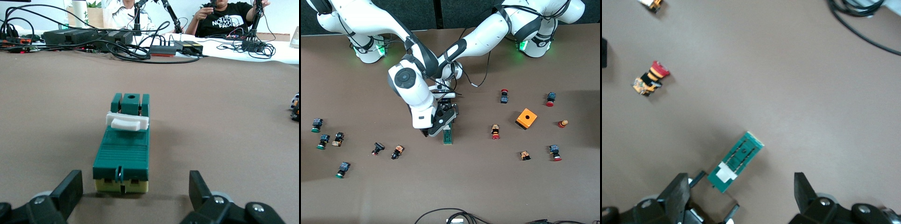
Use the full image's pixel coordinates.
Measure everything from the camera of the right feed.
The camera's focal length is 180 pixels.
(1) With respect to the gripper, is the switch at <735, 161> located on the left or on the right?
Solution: Left.
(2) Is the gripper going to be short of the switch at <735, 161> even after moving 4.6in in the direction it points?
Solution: Yes.
